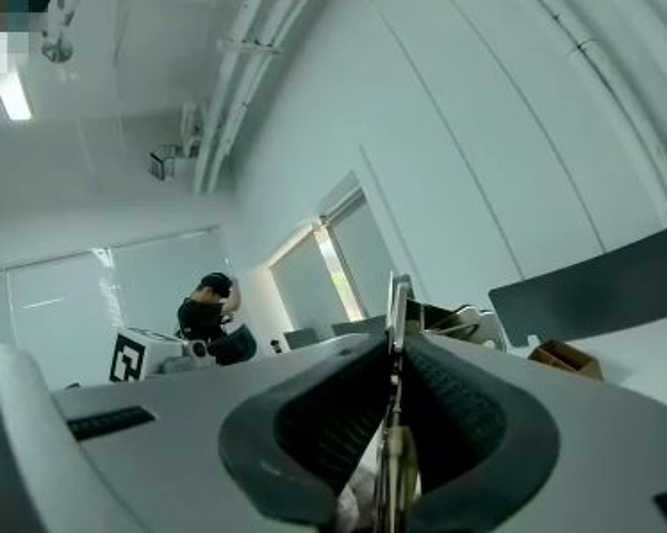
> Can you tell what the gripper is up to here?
It seems to be holding or handling a thin metallic item between its dark jaws, though the exact task isn't clear.
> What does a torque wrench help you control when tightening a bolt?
How tightly it is turned
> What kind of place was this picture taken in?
It looks like an indoor room with plain white walls, pipes overhead and windows with blinds.
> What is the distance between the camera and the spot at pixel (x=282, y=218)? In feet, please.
7.5
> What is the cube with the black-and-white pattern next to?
It is next to a person dressed in black in the background.
